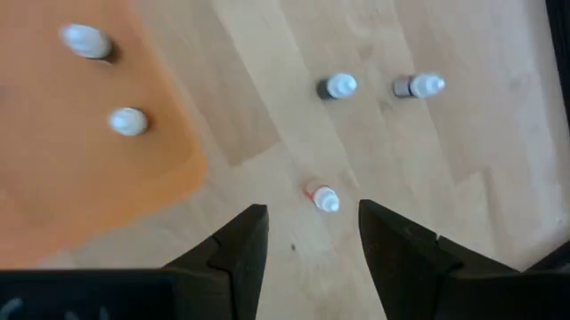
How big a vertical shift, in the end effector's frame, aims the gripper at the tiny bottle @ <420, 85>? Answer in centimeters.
3.2 cm up
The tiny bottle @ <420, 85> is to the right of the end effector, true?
yes
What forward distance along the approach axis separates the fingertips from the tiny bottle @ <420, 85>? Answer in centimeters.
14.3 cm
